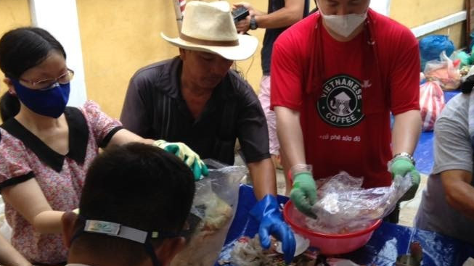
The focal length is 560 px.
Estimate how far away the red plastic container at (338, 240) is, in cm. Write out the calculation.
Opposite edges: (282, 208), (377, 228)
Actual size ~ 35.6 cm
Size in pixels = sqrt((377 - 282)**2 + (228 - 208)**2) = 97 px
Distance = focal length * actual size / size in pixels = 560 * 35.6 / 97 = 205.5 cm
